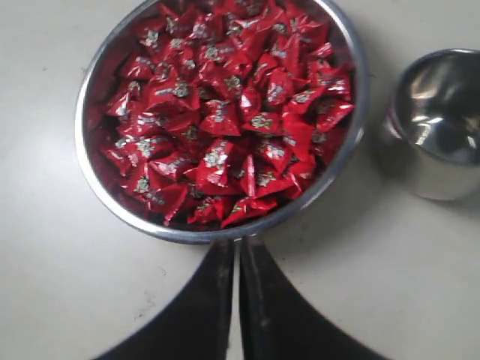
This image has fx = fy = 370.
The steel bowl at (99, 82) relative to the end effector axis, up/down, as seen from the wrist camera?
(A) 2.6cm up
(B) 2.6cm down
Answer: (A)
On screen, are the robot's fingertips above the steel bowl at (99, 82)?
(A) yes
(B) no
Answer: (B)
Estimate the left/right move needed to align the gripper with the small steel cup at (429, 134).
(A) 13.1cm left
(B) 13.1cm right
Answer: (B)
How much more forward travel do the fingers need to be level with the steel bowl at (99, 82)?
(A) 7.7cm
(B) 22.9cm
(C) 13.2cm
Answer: (B)
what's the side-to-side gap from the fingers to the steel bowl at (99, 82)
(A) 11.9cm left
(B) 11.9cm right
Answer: (A)
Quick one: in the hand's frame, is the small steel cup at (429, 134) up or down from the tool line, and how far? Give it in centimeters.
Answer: 0.2cm up.
